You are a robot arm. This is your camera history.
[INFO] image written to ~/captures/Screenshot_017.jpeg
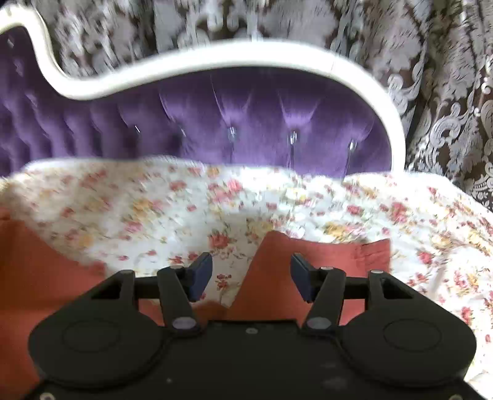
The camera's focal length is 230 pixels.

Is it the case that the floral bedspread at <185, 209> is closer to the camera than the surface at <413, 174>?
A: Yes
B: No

A

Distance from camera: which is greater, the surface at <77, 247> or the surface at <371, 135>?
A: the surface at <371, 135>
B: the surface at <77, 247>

A

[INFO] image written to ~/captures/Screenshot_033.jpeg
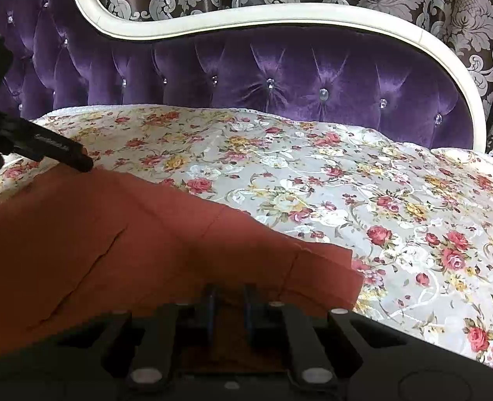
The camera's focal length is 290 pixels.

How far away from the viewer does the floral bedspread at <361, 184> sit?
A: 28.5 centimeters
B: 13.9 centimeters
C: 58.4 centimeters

A

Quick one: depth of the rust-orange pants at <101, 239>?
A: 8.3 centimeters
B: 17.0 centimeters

B

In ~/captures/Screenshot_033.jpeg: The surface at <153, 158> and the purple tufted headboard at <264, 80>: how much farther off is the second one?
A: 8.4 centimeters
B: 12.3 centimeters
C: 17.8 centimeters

B

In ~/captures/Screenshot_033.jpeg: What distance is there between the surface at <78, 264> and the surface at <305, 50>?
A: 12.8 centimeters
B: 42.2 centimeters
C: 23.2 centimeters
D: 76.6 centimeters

B

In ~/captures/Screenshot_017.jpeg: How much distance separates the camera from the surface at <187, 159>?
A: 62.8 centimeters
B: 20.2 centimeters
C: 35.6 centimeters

C

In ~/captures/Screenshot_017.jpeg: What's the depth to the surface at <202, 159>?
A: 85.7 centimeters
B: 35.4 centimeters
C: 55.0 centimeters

B

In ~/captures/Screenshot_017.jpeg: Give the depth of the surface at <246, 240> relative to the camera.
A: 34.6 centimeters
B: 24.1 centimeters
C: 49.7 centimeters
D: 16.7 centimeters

B

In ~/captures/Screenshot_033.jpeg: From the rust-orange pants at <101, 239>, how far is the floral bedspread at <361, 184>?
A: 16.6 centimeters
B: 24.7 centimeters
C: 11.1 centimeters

B

